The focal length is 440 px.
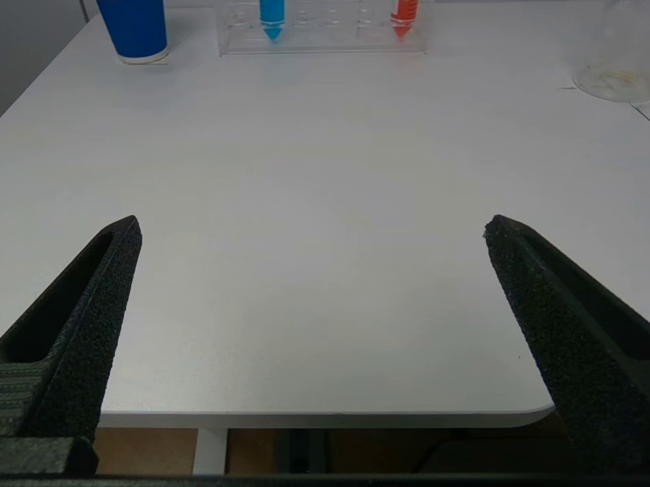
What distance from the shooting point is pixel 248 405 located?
23.4cm

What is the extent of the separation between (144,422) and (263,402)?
0.07m

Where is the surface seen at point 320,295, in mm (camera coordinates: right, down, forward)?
(-4, 34, 288)

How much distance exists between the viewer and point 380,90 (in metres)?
0.47

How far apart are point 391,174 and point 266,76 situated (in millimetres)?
205

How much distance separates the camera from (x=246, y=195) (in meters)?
0.35

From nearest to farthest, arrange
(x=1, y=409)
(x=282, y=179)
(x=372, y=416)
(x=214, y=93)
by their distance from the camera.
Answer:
(x=1, y=409) < (x=372, y=416) < (x=282, y=179) < (x=214, y=93)

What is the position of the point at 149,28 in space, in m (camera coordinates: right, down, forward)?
(-0.200, -0.246, 0.477)

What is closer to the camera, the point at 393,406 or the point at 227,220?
the point at 393,406

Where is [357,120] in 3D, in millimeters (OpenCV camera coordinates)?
(31, -121, 431)

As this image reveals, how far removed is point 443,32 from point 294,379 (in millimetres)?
498

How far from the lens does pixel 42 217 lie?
325 millimetres

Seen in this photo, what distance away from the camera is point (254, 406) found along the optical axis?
9.24 inches

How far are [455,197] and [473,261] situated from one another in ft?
0.22

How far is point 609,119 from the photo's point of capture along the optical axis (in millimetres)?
447

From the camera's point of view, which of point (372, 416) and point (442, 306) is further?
point (442, 306)

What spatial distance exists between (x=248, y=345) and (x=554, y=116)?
0.38 m

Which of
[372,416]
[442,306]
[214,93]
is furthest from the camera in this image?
[214,93]

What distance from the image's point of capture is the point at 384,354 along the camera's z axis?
0.857 feet

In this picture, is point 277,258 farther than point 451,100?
No

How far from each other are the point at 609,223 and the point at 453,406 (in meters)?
0.21

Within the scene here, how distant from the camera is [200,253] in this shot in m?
0.31

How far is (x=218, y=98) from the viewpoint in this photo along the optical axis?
45.0cm
